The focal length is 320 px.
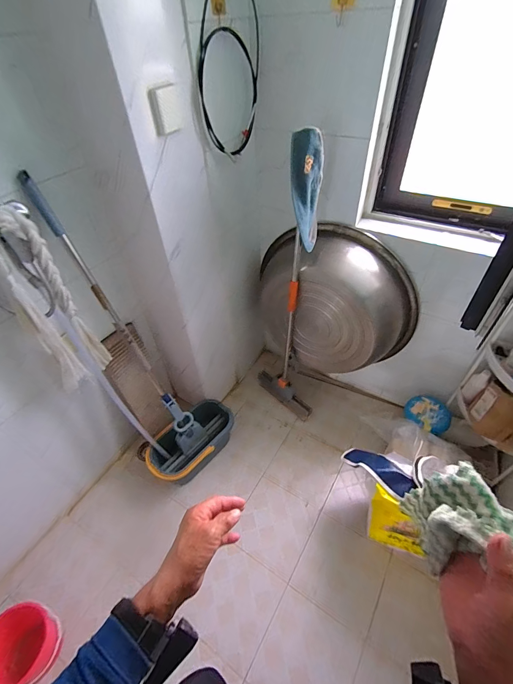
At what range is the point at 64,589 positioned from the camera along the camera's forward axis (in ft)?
4.340

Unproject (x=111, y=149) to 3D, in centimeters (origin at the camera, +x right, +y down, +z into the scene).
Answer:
(-42.0, -55.8, 94.2)

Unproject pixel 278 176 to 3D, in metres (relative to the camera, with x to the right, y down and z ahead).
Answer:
(0.095, -0.707, 1.382)

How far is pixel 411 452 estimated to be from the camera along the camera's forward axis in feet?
4.332

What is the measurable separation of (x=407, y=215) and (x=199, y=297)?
94.2 centimetres

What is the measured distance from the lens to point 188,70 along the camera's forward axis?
36.52 inches

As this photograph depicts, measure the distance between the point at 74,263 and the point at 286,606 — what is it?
56.96 inches

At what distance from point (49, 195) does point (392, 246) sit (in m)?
1.236

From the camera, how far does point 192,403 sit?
1732 millimetres

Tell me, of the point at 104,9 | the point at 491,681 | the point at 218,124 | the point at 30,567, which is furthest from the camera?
the point at 30,567

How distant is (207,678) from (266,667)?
54.7cm

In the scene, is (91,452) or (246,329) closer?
(91,452)

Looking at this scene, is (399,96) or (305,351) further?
(305,351)

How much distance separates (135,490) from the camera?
5.096ft

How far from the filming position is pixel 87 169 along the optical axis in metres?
1.011

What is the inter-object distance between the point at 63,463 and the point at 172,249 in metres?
1.062

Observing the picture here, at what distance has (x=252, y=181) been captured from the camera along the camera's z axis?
4.478 feet

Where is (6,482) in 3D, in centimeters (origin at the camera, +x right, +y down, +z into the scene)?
(-94.0, 52.9, 121.8)

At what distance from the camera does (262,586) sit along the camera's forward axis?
1.278 m

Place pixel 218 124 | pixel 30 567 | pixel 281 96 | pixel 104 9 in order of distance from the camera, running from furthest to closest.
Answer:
1. pixel 30 567
2. pixel 281 96
3. pixel 218 124
4. pixel 104 9

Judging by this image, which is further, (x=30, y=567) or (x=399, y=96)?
(x=30, y=567)

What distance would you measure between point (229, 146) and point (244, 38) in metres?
0.310

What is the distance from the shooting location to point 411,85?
1072 millimetres
